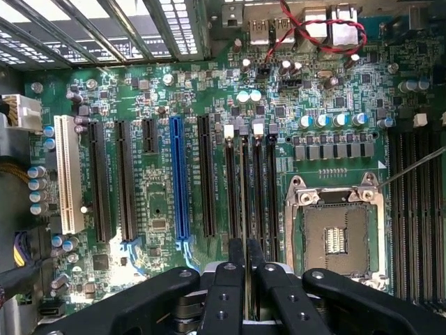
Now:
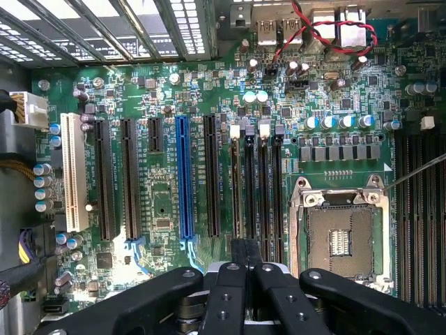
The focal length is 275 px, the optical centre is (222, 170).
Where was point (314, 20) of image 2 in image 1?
[306, 19]
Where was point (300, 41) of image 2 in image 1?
[293, 40]
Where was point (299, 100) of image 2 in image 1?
[292, 99]
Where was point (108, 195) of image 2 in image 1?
[103, 196]
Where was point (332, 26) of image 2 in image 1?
[324, 24]
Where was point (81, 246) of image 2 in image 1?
[77, 248]
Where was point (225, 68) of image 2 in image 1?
[218, 68]
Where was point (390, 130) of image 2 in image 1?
[384, 128]
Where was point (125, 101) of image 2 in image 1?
[119, 102]
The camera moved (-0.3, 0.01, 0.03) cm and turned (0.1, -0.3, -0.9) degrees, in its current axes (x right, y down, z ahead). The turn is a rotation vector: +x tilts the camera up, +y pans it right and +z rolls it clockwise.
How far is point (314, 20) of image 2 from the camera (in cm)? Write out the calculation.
Match in image 1: (306, 19)
Lens distortion: small
Without the rotation = (306, 19) rotated by (-0.1, 0.3, 0.9) degrees = (310, 21)
Shift in x = 310 - 314 = -4 px, too small to triangulate
Estimated depth ~ 18.0 cm
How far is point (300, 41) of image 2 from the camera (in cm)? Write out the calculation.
Match in image 1: (293, 40)
Lens distortion: small
Without the rotation = (293, 40) rotated by (-0.1, 0.3, 0.9) degrees = (297, 42)
Shift in x = 297 - 300 = -3 px, too small to triangulate
Estimated depth ~ 19.1 cm
